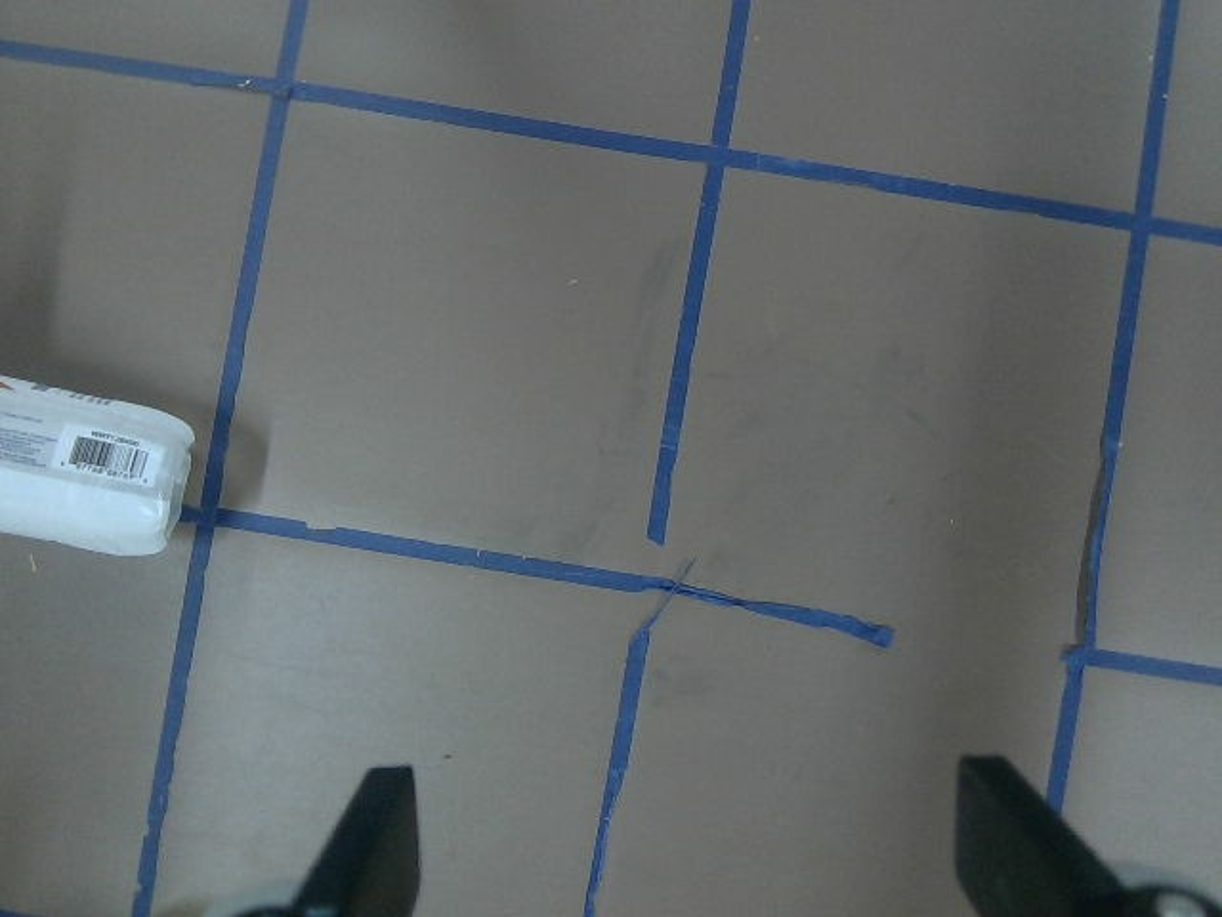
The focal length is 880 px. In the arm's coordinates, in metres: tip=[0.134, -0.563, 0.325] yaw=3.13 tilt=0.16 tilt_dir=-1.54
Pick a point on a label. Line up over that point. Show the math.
Label: at (86, 449)
Where the gripper would land: (644, 606)
Gap right in the picture ≈ -0.266 m
Gap up in the picture ≈ 0.084 m
Picture right, in the arm's axes = (cos(yaw), sin(yaw)) = (cos(3.13), sin(3.13)) = (-1.000, 0.012)
Picture up, in the arm's axes = (-sin(yaw), cos(yaw)) = (-0.012, -1.000)
Move = gap right · picture right + gap up · picture up = -0.266 · (-1.000, 0.012) + 0.084 · (-0.012, -1.000) = (0.265, -0.087) m
Goal = tip + move = (0.134, -0.563) + (0.265, -0.087) = (0.399, -0.650) m
Distance to move = √(0.265² + (-0.087)²) = 0.279 m
Lined up before the move (within 0.02 m)? 0.279 ≥ 0.02, so no
